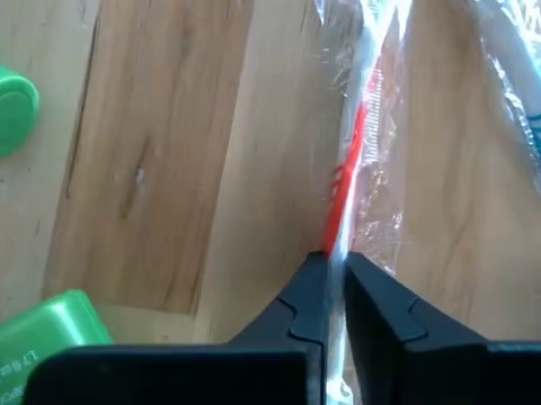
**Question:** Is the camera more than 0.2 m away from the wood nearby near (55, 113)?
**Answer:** Nope.

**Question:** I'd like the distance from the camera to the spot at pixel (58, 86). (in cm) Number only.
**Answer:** 10.9

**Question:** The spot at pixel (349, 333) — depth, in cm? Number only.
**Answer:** 8.9

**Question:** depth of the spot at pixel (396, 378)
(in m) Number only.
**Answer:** 0.059

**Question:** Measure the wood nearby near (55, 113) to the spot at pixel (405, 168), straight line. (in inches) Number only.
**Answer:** 4.1

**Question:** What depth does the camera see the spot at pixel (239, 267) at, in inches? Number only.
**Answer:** 4.3

